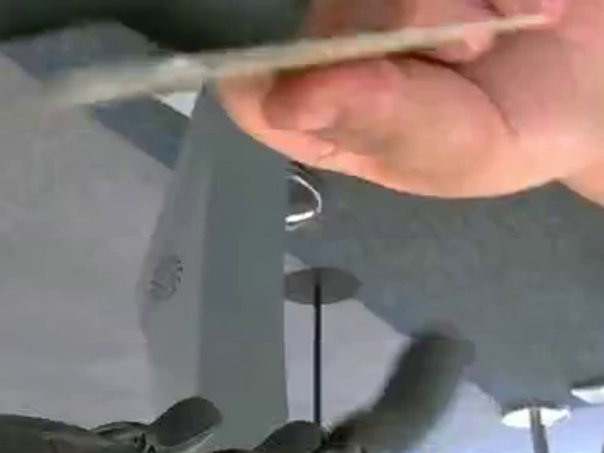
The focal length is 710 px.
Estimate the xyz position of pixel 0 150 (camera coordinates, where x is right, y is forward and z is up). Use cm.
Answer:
(-76.5, 178.8, 19.3)

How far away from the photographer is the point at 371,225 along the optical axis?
212.9cm

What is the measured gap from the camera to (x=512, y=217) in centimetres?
210.2

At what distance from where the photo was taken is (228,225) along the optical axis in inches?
49.65

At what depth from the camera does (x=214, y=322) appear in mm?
1162

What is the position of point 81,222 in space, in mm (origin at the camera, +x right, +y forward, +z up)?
(-665, 2117, 11)

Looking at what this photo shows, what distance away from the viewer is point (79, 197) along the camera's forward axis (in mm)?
1993

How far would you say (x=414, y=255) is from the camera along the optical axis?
2299 millimetres

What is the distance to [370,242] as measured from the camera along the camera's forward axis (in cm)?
222.3

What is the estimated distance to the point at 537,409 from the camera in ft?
12.44

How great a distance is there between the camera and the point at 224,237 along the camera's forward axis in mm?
1242

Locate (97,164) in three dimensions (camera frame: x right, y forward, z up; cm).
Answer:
(-53.5, 185.4, 15.9)
